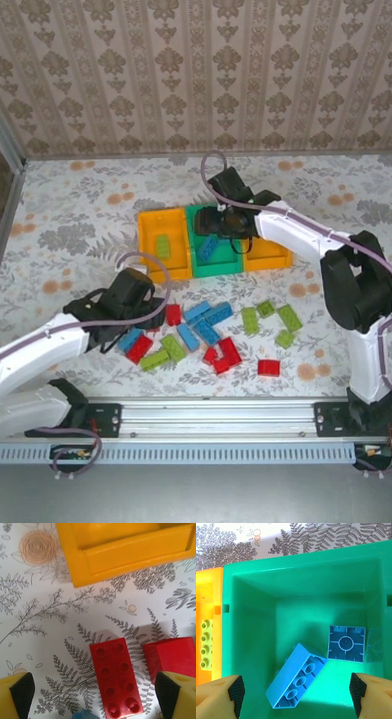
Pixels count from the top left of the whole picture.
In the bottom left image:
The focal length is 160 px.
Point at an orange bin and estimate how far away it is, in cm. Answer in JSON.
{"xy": [131, 551], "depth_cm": 12.7}
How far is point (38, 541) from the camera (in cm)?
16.7
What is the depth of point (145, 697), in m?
0.15
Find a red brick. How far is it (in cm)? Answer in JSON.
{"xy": [116, 676], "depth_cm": 13.1}
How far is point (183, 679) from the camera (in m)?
0.08
